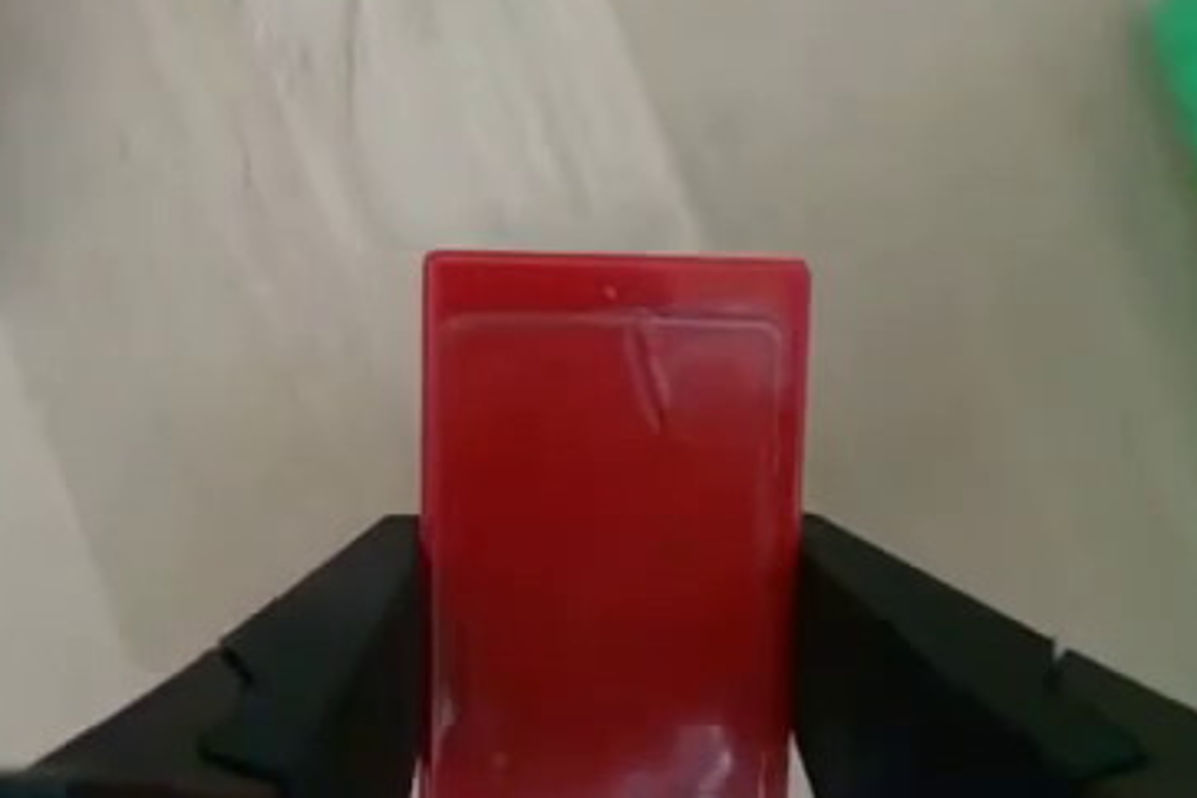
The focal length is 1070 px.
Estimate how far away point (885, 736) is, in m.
0.08
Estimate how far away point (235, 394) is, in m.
0.15
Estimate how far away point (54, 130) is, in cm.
14.7
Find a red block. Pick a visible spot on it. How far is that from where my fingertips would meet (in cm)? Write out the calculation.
Where the fingertips would meet: pixel (599, 556), depth ≈ 10.9 cm
Red block: pixel (608, 364), depth ≈ 9.1 cm
Ahead = object depth - fingertip depth = 9.1 - 10.9 = -1.8 cm
Right of the fingertips ≈ -0.1 cm
Down from the fingertips ≈ -1.9 cm
Distance = √(ahead² + right² + down²) = √((-1.8)² + (-0.1)² + (-1.9)²) = 2.6 cm
